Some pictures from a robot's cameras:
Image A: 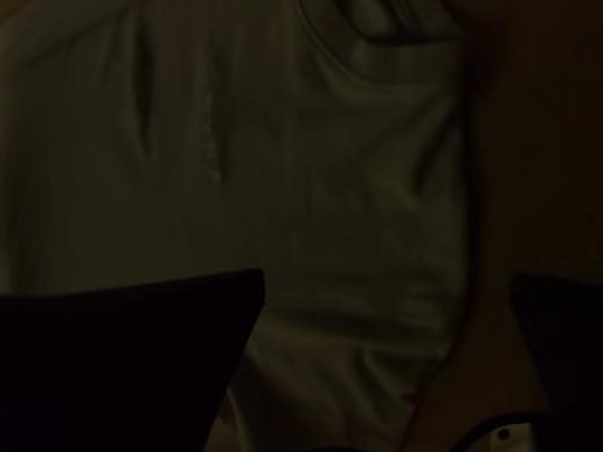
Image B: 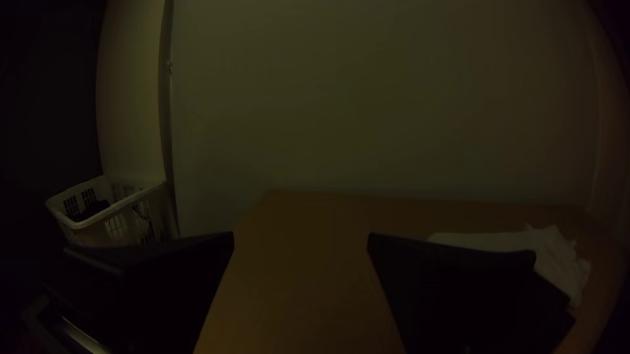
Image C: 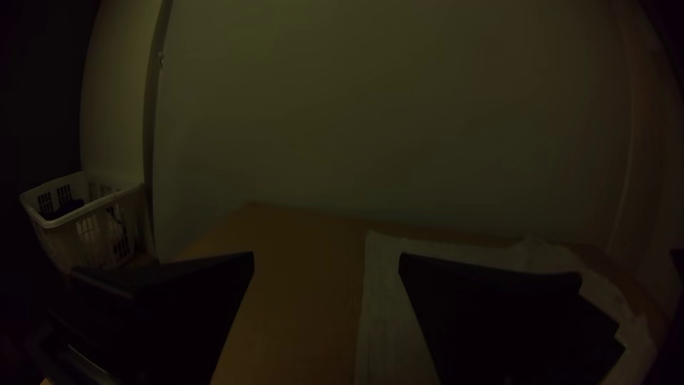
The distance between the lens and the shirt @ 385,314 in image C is 0.257m.
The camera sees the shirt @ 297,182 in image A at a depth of 0.234m.
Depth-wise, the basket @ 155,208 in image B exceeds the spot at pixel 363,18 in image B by 0.241m.
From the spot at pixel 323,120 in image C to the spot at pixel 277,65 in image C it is 0.181m.
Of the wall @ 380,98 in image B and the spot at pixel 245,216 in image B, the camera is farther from the wall @ 380,98 in image B.
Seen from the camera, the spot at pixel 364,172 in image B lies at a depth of 0.574m.
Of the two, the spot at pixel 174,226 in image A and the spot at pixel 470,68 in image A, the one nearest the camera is the spot at pixel 470,68 in image A.
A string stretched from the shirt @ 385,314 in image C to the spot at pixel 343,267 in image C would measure 0.106m.
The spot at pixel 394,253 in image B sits 0.077m from the camera.
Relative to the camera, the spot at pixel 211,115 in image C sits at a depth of 0.580m.
